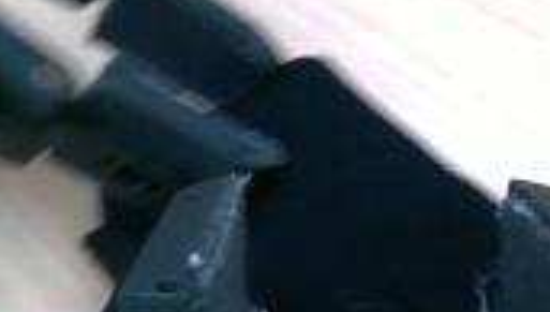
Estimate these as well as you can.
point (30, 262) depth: 17 cm.
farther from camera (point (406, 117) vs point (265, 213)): Point (406, 117).
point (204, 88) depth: 17 cm.
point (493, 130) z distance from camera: 19 cm.
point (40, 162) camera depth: 19 cm.
